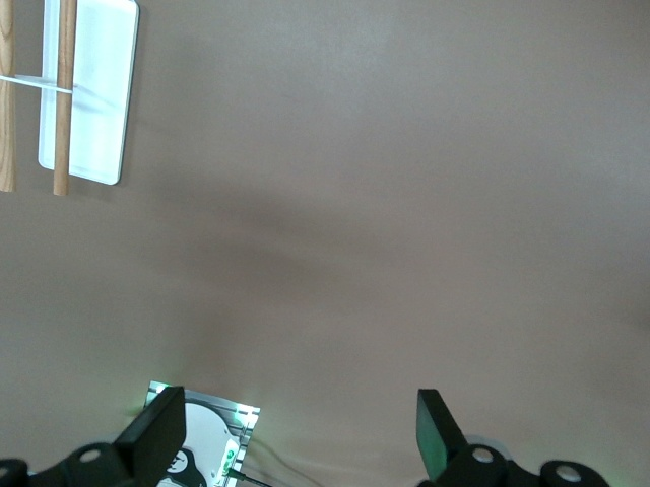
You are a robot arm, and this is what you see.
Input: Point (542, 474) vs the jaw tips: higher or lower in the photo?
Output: lower
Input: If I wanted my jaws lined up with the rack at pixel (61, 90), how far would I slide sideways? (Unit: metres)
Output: left 0.273 m
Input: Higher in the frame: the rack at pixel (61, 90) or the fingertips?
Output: the rack at pixel (61, 90)
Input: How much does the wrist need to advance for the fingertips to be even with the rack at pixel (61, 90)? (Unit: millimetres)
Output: 268 mm
